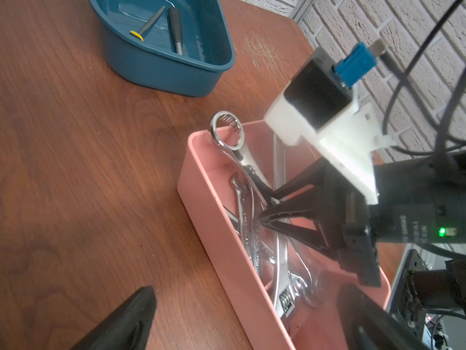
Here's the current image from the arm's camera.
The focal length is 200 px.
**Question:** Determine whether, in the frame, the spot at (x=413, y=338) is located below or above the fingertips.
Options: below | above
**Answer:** below

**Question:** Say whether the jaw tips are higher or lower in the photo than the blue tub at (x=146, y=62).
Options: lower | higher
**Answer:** lower

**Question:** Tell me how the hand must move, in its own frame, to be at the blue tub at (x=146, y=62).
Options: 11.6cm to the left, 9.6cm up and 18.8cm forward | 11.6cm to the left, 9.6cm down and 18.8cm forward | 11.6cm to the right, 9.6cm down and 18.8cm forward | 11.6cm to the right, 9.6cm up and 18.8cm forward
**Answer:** 11.6cm to the left, 9.6cm up and 18.8cm forward

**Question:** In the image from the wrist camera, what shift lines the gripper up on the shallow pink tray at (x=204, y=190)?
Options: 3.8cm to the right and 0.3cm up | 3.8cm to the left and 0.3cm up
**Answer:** 3.8cm to the left and 0.3cm up

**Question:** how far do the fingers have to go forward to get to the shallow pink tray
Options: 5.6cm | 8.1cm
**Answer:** 8.1cm

